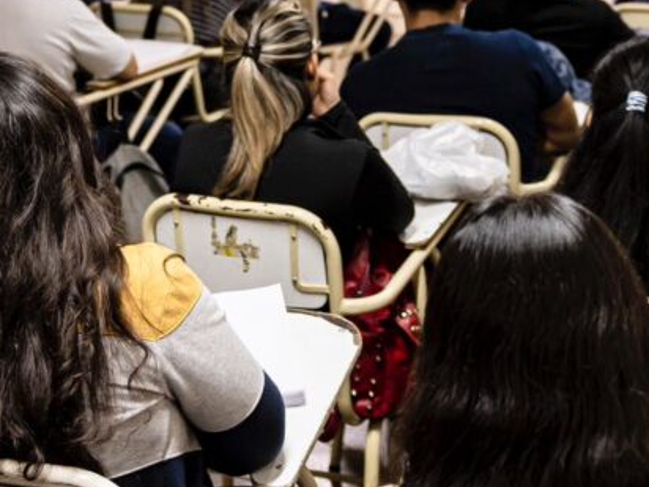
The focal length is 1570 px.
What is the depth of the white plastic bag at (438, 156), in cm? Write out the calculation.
Opposite edges: (387, 163), (507, 163)
Physical size ≈ 23.5 cm
Size in pixels = 507 − 387 = 120 px
Depth = focal length × physical size / size in pixels = 1570 × 23.5 / 120 = 307.5 cm
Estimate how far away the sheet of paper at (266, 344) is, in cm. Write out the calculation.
Opposite edges: (253, 288), (288, 409)
Physical size ≈ 17.9 cm
Size in pixels = √((288 − 253)² + (409 − 288)²) = 126 px
Depth = focal length × physical size / size in pixels = 1570 × 17.9 / 126 = 223.0 cm
